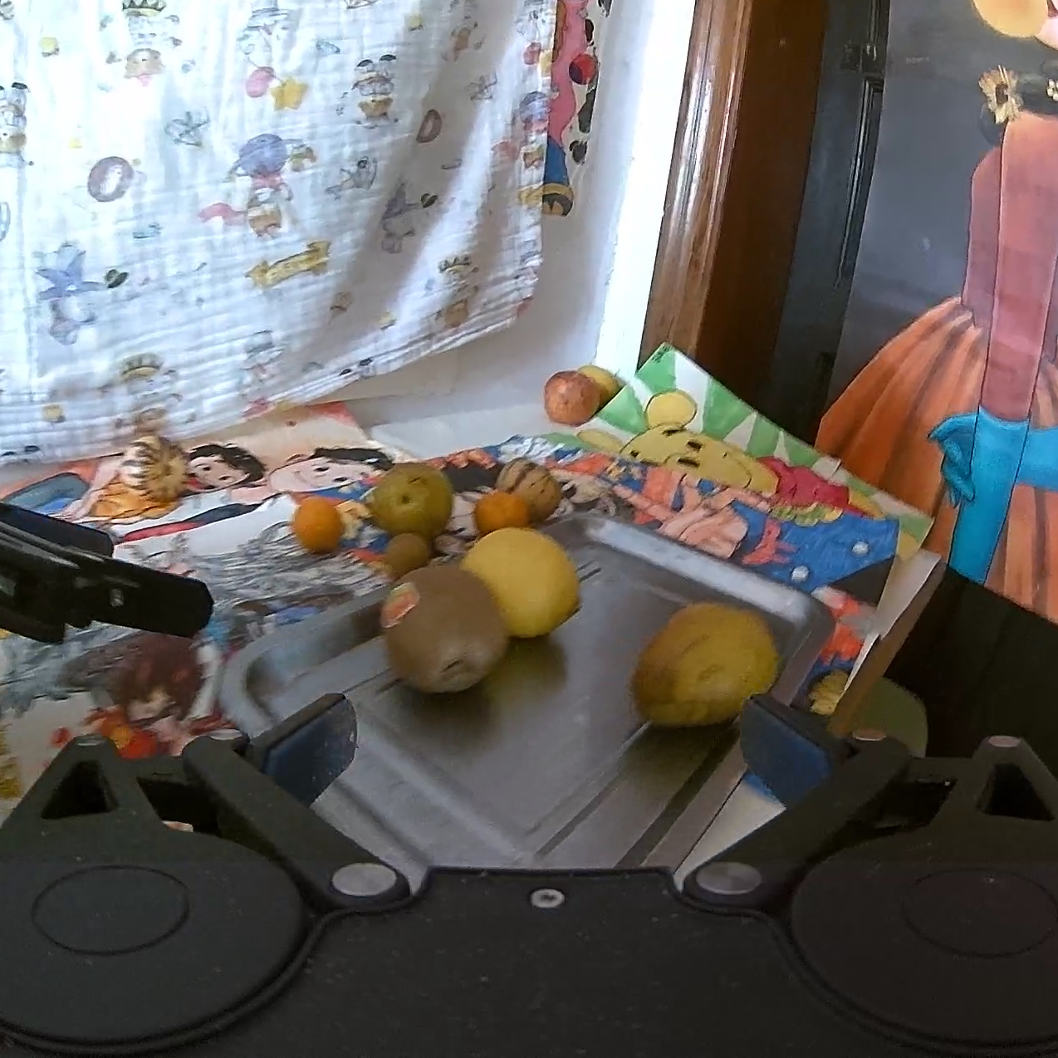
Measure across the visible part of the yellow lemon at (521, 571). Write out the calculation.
Physical size ≈ 5.9 cm
Edges: (493, 532), (561, 625)
Apparent size = sqrt((561 - 493)^2 + (625 - 532)^2) = 115 px
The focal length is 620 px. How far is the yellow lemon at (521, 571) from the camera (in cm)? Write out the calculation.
Distance = focal length * physical size / apparent size = 620 * 5.9 / 115 = 31.8 cm
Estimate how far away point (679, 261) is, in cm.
65.9
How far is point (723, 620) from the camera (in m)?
0.265
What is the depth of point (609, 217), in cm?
69.1
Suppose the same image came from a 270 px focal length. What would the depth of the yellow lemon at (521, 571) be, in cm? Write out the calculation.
Distance = focal length * physical size / apparent size = 270 * 5.9 / 115 = 13.9 cm
